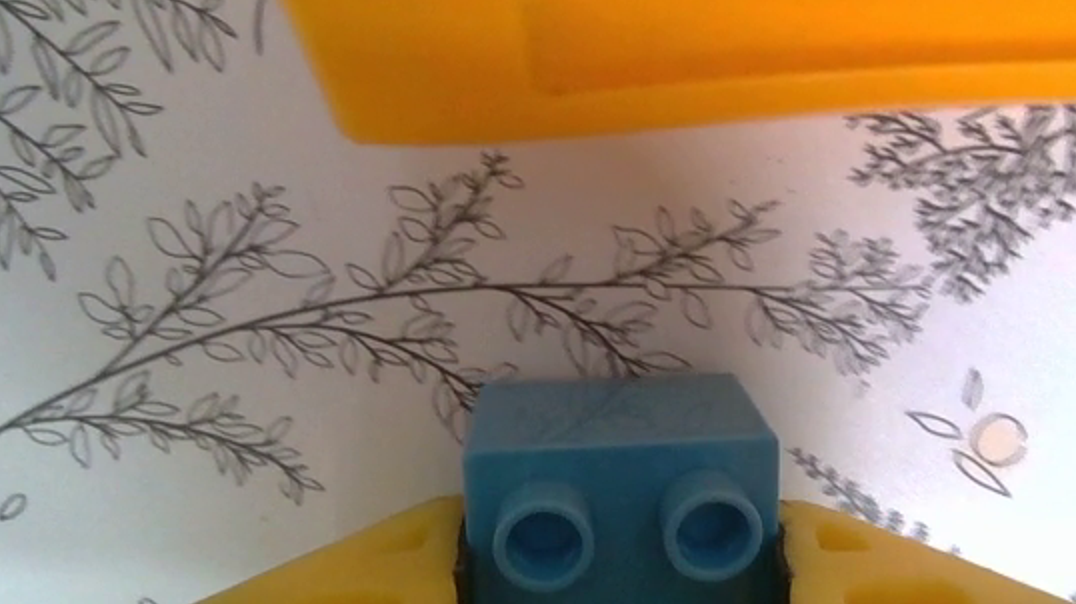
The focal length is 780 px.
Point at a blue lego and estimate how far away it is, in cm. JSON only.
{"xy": [629, 575], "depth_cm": 7.7}
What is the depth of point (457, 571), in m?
0.073
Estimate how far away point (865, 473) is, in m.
0.102
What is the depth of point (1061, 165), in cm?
9.8
